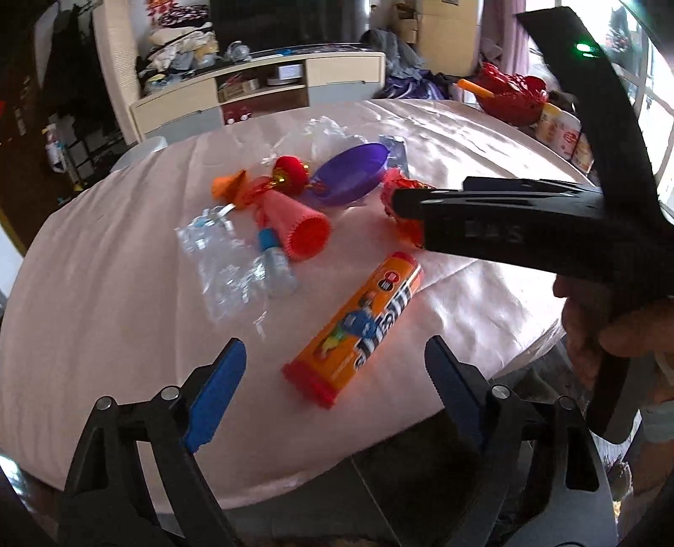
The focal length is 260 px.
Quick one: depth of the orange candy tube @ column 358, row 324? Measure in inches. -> I'd say 4.8 in.
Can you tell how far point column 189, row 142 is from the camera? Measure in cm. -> It's roughly 35.5 cm from the lens.
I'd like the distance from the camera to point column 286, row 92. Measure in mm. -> That's 1278 mm.
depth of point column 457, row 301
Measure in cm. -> That's 15.8 cm.
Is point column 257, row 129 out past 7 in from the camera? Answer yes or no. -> yes
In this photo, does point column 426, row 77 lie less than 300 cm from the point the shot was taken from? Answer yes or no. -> yes
